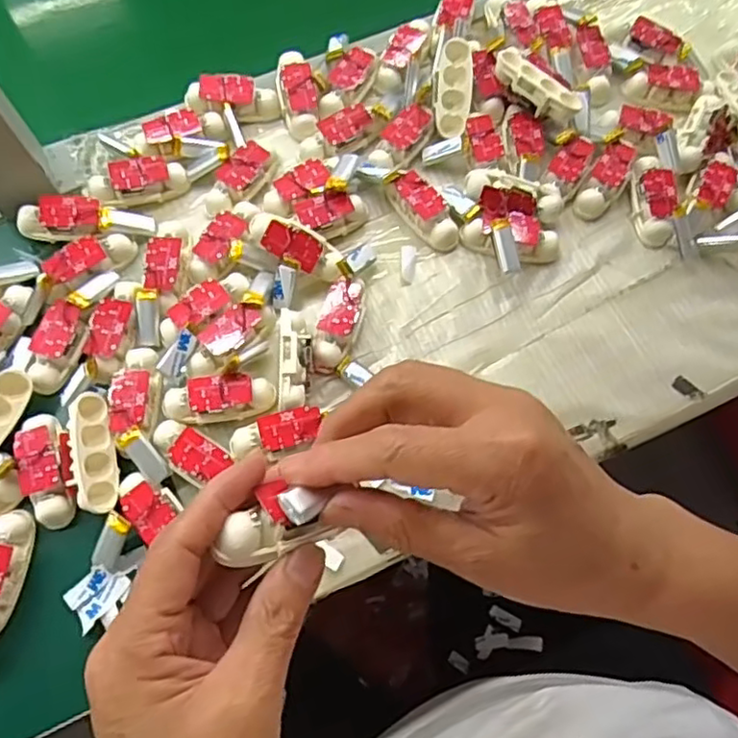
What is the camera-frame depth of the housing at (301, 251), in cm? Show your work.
Opposite edges: (250, 221), (340, 274)
True size parallel to the image plane: about 6.5 cm
Size in pixels = sqrt((340 - 250)^2 + (274 - 221)^2) = 104 px
Focal length: about 640 px
Distance from the camera = focal length * true size / size in pixels = 640 * 6.5 / 104 = 40.0 cm
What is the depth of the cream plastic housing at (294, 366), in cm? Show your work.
Opposite edges: (293, 310), (293, 408)
True size parallel to the image plane: about 5.7 cm
Size in pixels = 408 - 310 = 98 px
Distance from the camera = focal length * true size / size in pixels = 640 * 5.7 / 98 = 37.2 cm
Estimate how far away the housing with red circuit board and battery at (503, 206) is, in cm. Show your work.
Opposite edges: (459, 235), (558, 236)
True size parallel to the image plane: about 6.4 cm
Size in pixels = sqrt((558 - 459)^2 + (236 - 235)^2) = 99 px
Distance from the camera = focal length * true size / size in pixels = 640 * 6.4 / 99 = 41.4 cm
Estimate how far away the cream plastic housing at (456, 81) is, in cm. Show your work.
Opposite edges: (454, 37), (451, 138)
True size parallel to the image plane: about 6.9 cm
Size in pixels = sqrt((454 - 451)^2 + (138 - 37)^2) = 101 px
Distance from the camera = focal length * true size / size in pixels = 640 * 6.9 / 101 = 43.7 cm
